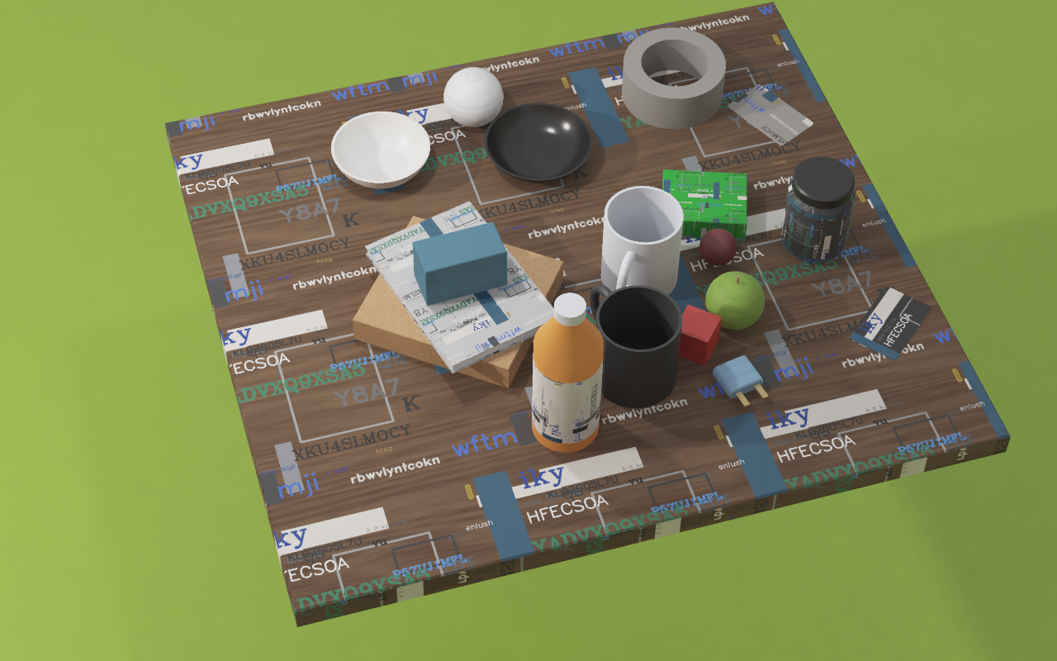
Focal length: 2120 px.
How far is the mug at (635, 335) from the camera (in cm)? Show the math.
Real size: about 12.3 cm
Edge pixels: (635, 285), (635, 407)
Size in pixels = 407 - 285 = 122 px
Distance = focal length * real size / size in pixels = 2120 * 12.3 / 122 = 213.7 cm
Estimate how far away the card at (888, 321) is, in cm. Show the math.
Real size: about 5.3 cm
Edge pixels: (869, 308), (911, 337)
Size in pixels = sqrt((911 - 869)^2 + (337 - 308)^2) = 51 px
Distance = focal length * real size / size in pixels = 2120 * 5.3 / 51 = 220.3 cm
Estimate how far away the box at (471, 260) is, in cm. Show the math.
Real size: about 9.5 cm
Edge pixels: (415, 275), (506, 251)
Size in pixels = sqrt((506 - 415)^2 + (275 - 251)^2) = 94 px
Distance = focal length * real size / size in pixels = 2120 * 9.5 / 94 = 214.3 cm
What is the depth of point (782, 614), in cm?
279.9
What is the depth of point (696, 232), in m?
2.278
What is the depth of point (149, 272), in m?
3.162
